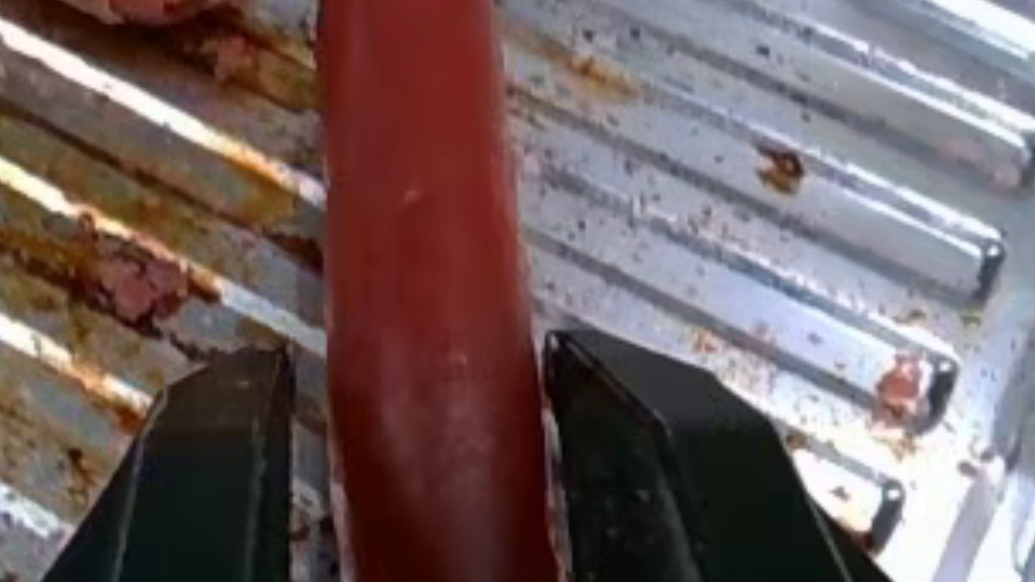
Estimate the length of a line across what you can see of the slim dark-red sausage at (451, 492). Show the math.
True size ≈ 1.6 cm
Opposite edges: (338, 506), (547, 481)
Apparent size = sqrt((547 - 338)^2 + (506 - 481)^2) = 210 px
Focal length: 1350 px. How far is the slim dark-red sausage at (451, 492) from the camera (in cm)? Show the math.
Distance from the camera = focal length * true size / apparent size = 1350 * 1.6 / 210 = 10.3 cm
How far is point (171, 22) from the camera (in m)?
0.134
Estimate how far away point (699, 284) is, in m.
0.124
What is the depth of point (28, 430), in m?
0.118
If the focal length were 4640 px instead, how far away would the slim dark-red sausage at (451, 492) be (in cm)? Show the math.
Distance from the camera = focal length * true size / apparent size = 4640 * 1.6 / 210 = 35.4 cm
